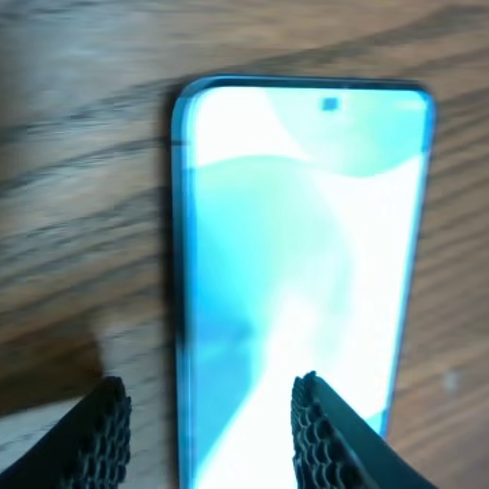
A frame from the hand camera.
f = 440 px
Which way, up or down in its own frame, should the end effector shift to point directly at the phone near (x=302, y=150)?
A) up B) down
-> A) up
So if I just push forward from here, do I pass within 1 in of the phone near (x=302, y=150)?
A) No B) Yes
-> A) No
